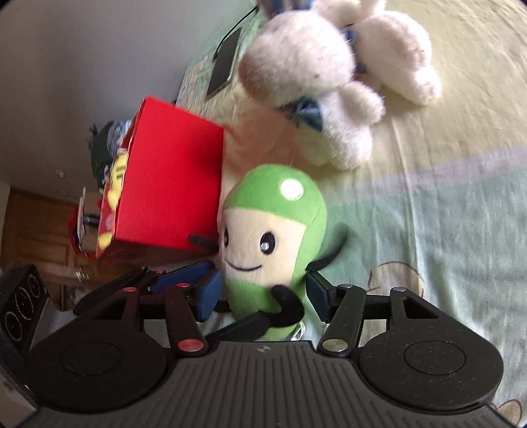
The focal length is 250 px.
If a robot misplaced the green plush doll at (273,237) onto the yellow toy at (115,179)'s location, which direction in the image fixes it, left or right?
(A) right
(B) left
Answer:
A
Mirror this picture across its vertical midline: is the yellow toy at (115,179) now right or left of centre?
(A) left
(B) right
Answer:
B
